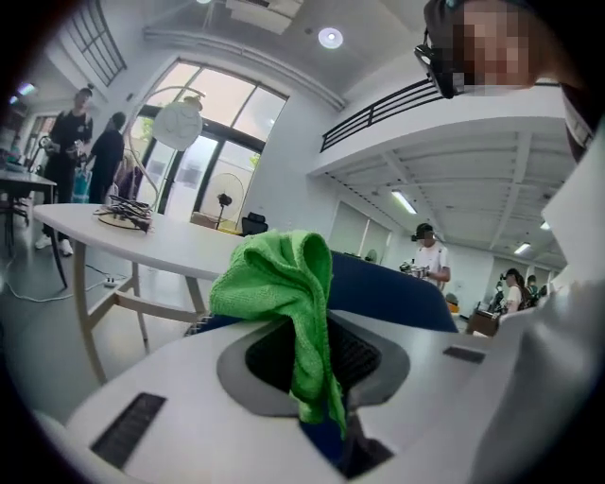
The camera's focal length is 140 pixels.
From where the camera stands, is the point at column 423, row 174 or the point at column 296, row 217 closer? In the depth comparison of the point at column 423, row 174 and the point at column 296, row 217, the closer one is the point at column 423, row 174.
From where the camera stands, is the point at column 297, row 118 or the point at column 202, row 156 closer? In the depth comparison of the point at column 297, row 118 and the point at column 202, row 156, the closer one is the point at column 202, row 156.
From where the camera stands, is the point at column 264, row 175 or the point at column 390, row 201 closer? In the depth comparison of the point at column 264, row 175 and the point at column 390, row 201, the closer one is the point at column 264, row 175.
